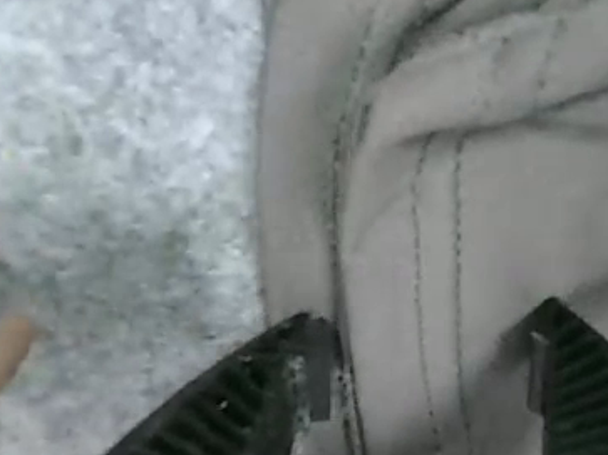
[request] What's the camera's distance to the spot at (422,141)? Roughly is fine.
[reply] Close to 0.10 m.
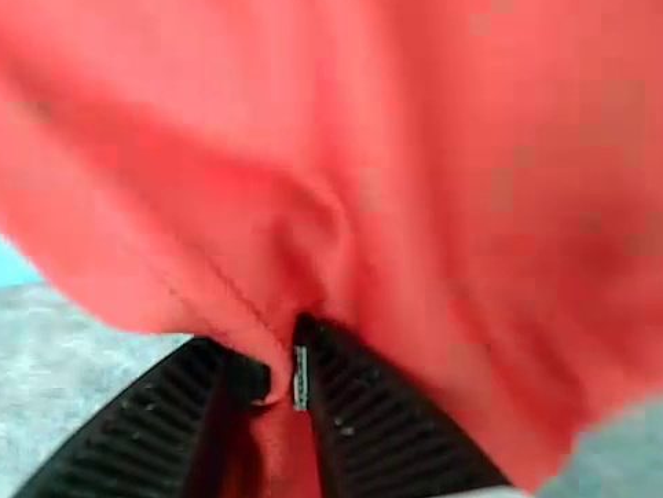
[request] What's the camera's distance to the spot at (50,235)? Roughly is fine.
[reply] Close to 0.13 m.
